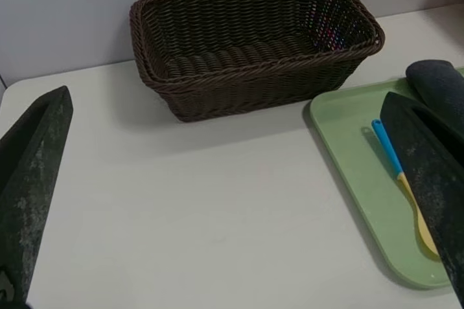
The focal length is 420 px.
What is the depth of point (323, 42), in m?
0.608
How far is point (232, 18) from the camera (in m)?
0.626
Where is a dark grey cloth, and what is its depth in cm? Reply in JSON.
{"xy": [441, 85], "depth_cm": 50.0}
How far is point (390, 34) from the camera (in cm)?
65.6
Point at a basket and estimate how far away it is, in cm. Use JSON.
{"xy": [248, 43], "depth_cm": 65.3}
